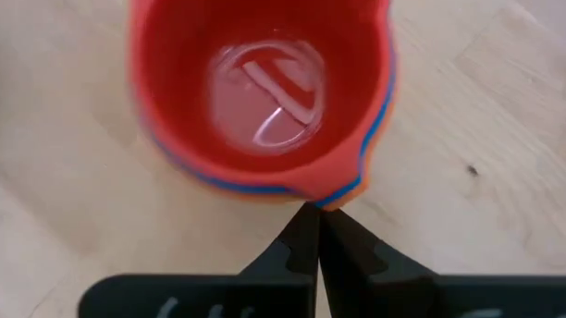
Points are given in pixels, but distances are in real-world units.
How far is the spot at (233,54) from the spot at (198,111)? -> 28 millimetres
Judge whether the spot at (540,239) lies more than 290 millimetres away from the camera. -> no
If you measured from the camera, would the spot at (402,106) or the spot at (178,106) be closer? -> the spot at (178,106)
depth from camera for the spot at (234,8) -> 108 millimetres
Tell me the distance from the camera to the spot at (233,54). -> 121 millimetres
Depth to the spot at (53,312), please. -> 138 millimetres
